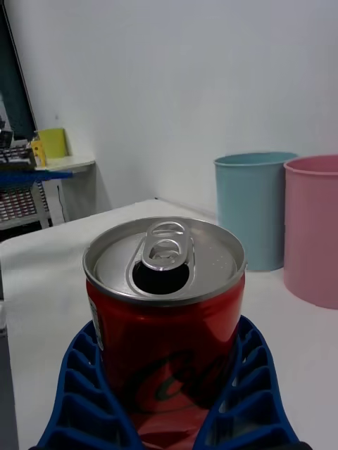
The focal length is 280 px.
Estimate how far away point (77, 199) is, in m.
2.482
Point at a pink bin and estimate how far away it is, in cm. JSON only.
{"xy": [311, 194], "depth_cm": 39.5}
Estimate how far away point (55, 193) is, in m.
1.768
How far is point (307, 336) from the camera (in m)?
0.395
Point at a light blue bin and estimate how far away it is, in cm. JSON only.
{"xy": [250, 197], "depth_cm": 50.9}
